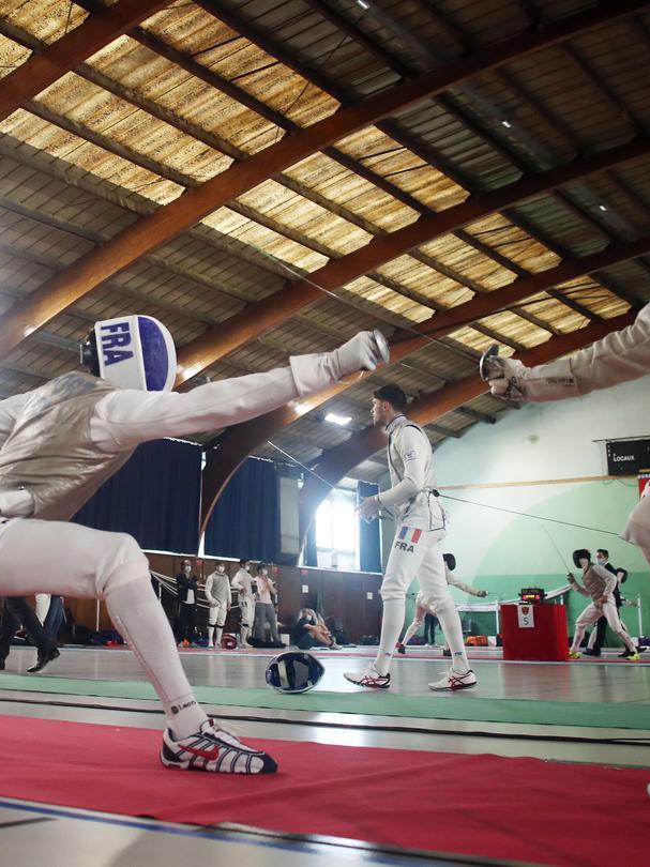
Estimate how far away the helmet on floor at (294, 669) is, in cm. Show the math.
Endpoints: (265, 671), (324, 671)
Real size ≈ 33.9 cm
Size in the image = 324 - 265 = 59 px
Focal length ≈ 860 px
Distance = focal length * real size / size in the image = 860 * 33.9 / 59 = 494.1 cm
